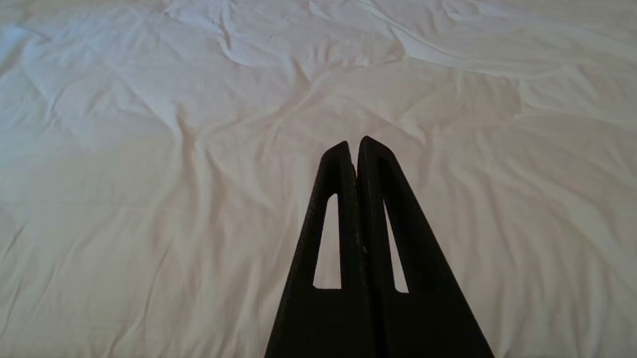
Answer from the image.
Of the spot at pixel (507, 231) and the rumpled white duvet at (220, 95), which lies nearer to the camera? the spot at pixel (507, 231)
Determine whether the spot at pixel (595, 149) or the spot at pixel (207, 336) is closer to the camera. the spot at pixel (207, 336)
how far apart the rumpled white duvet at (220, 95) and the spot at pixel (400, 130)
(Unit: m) 0.264 metres
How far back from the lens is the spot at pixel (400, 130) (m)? 0.571 metres
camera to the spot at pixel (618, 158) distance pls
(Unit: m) 0.524 metres
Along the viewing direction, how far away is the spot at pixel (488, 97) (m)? 0.622 metres
